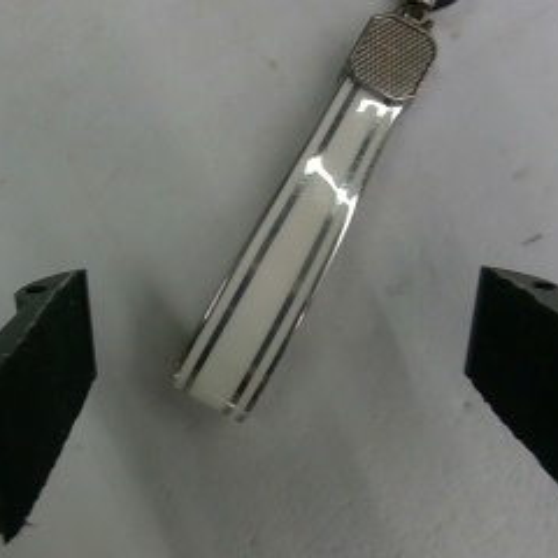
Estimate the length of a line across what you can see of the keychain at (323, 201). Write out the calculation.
Physical size: about 1.6 cm
Edge pixels: (287, 182), (350, 216)
Size in the image = sqrt((350 - 287)^2 + (216 - 182)^2) = 72 px
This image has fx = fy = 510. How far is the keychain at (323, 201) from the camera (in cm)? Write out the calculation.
Depth = focal length * physical size / size in the image = 510 * 1.6 / 72 = 11.3 cm
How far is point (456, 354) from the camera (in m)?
0.113
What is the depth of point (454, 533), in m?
0.112
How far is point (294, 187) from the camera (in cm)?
10.9
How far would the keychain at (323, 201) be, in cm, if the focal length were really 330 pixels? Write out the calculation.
Depth = focal length * physical size / size in the image = 330 * 1.6 / 72 = 7.3 cm
